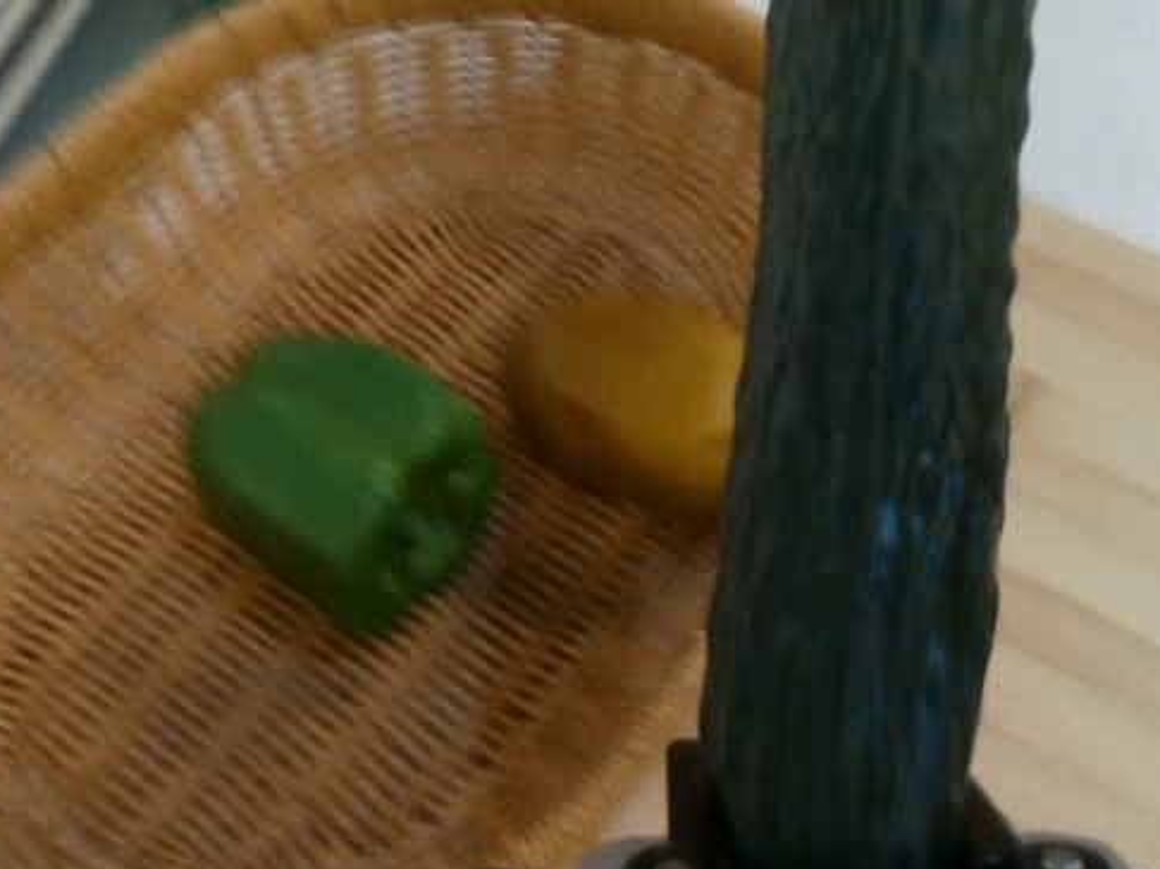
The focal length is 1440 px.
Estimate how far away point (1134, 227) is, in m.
0.48
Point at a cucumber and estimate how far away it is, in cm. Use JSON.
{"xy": [874, 457], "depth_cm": 14.3}
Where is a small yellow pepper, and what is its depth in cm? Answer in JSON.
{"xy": [633, 392], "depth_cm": 39.0}
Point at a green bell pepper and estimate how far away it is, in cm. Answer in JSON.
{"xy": [347, 473], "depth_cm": 37.9}
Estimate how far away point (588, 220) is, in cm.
48.5
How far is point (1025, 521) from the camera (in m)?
0.43
